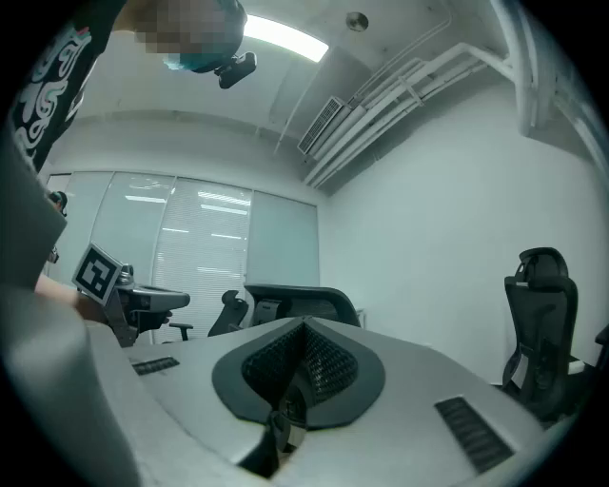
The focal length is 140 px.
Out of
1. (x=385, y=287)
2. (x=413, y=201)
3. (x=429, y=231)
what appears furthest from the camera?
(x=385, y=287)

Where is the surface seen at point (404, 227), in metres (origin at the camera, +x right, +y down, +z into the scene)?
(1.068, -0.170, 1.346)

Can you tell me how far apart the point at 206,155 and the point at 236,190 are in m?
0.765

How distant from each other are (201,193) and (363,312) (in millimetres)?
2550

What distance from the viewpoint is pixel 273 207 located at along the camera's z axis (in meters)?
2.051

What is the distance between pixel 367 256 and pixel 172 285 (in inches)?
92.93

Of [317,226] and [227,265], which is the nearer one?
[227,265]

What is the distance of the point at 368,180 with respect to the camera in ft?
6.003

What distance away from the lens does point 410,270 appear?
1.241 metres

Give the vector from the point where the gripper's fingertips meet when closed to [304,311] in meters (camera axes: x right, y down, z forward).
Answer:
(0.008, 0.098, 0.195)

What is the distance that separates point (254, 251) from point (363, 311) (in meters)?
1.539

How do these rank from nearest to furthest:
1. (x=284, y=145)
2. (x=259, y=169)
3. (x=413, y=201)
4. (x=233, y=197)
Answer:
(x=413, y=201) < (x=233, y=197) < (x=259, y=169) < (x=284, y=145)

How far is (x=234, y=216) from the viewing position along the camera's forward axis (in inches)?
69.19

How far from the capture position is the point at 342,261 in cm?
215.1

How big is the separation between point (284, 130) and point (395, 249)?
6.711ft

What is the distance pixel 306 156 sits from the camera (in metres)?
2.407

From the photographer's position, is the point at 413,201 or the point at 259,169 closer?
the point at 413,201

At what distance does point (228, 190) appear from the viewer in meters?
1.778

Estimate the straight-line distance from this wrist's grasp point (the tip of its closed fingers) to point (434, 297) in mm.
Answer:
1535

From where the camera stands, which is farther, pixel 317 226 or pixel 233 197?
pixel 317 226

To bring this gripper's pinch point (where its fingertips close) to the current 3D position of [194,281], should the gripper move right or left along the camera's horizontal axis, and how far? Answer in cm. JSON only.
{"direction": "left", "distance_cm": 124.2}

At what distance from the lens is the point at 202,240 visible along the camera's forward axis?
1.513 meters

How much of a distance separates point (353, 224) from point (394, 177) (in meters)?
0.841

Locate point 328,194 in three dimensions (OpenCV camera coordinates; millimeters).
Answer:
(464, -937, 2635)

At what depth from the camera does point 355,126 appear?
4.411ft

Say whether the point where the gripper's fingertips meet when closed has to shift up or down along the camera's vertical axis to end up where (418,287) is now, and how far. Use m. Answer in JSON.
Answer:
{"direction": "down", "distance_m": 0.371}

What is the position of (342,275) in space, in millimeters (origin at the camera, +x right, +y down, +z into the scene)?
(568, 478, 2103)
